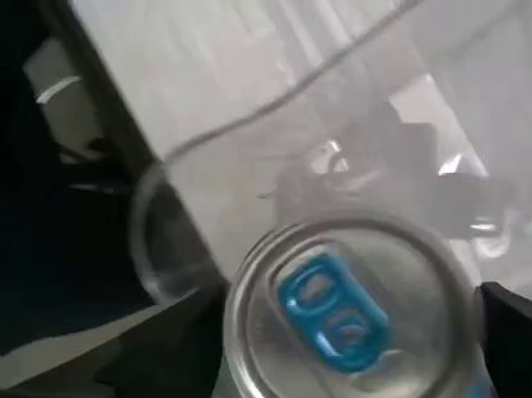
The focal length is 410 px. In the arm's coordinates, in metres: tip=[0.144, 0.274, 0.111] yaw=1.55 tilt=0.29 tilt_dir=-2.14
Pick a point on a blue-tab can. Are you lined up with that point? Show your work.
Blue-tab can: pixel (353, 349)
Where the gripper would land: (352, 298)
Error right in the picture ≈ 0.002 m
Error up in the picture ≈ -0.006 m
Picture right, in the arm's axes = (cos(yaw), sin(yaw)) = (cos(1.55), sin(1.55)) = (0.021, 1.000)
Picture up, in the arm's axes = (-sin(yaw), cos(yaw)) = (-1.000, 0.021)
Move = error right × picture right + error up × picture up = 0.002 × (0.021, 1.000) + (-0.006) × (-1.000, 0.021) = (0.006, 0.002) m
Target = tip + move = (0.144, 0.274) + (0.006, 0.002) = (0.150, 0.276) m
Distance to move = √(0.006² + 0.002²) = 0.006 m
Lined up (within 0.02 m)? 0.006 < 0.02, so yes
